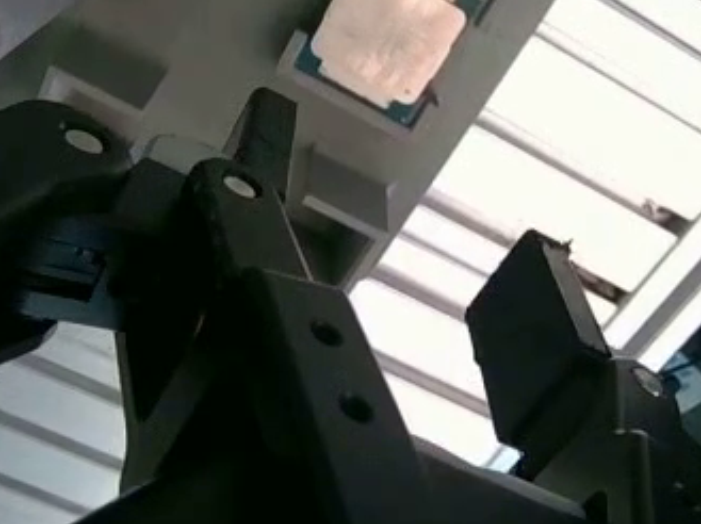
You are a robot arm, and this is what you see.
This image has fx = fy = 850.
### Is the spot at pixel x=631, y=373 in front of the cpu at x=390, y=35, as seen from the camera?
Yes.

